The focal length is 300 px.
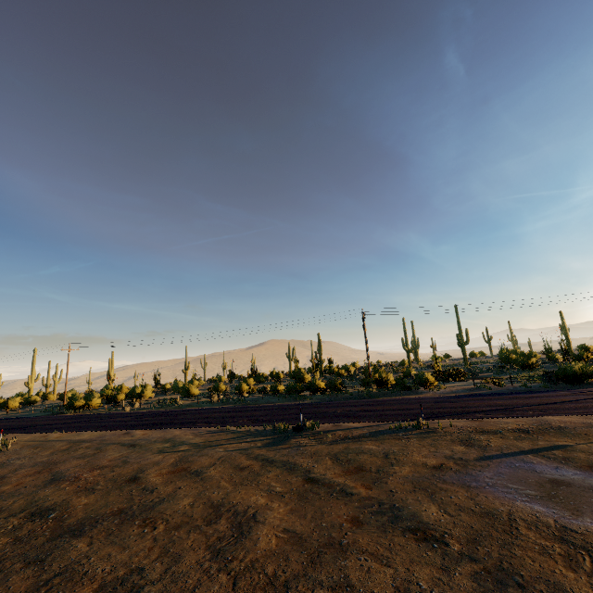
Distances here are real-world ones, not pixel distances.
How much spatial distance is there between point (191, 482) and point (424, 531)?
8053mm

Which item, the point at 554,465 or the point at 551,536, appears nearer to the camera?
the point at 551,536

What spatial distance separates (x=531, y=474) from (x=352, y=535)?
6.16 metres

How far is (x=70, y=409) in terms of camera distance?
118 ft

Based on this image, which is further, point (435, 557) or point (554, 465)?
point (554, 465)

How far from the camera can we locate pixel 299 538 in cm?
689

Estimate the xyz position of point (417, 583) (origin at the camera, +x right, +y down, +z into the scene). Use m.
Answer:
(2.13, 5.06, 5.23)

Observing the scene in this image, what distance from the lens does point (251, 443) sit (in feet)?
49.1

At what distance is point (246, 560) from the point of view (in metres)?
6.29

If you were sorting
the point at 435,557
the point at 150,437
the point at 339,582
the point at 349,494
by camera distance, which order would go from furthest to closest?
the point at 150,437 > the point at 349,494 > the point at 435,557 > the point at 339,582

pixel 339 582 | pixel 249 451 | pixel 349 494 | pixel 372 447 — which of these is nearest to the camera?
pixel 339 582

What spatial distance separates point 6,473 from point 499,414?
2465cm

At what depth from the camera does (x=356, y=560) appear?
5.97m

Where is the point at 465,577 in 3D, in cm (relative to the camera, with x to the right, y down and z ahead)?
(300, 499, 527)

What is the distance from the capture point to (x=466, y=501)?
777cm

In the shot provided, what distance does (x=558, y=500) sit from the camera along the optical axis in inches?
293

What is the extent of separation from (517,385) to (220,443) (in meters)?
24.5

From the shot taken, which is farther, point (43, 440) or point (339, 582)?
point (43, 440)

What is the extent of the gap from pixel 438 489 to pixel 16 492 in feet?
50.4

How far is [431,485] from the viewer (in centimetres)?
890

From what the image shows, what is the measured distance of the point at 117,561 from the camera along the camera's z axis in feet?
21.9

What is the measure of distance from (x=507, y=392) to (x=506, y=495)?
60.5ft

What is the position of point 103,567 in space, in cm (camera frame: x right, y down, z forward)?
(-421, 591, 646)
